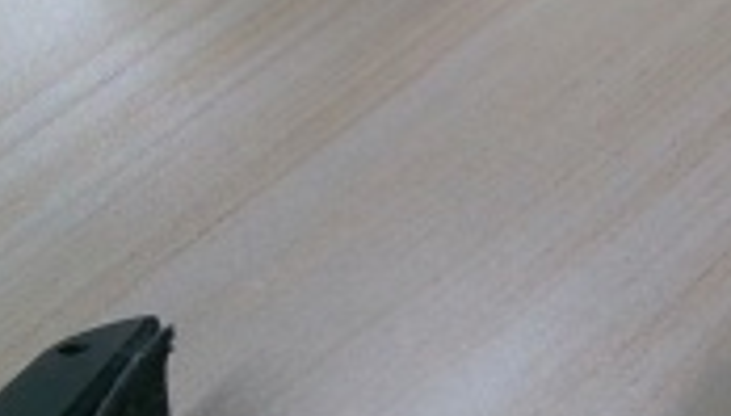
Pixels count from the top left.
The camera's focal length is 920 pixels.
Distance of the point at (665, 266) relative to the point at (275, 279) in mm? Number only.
52
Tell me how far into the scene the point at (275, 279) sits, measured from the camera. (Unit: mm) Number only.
120
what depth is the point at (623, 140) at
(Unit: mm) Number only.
132
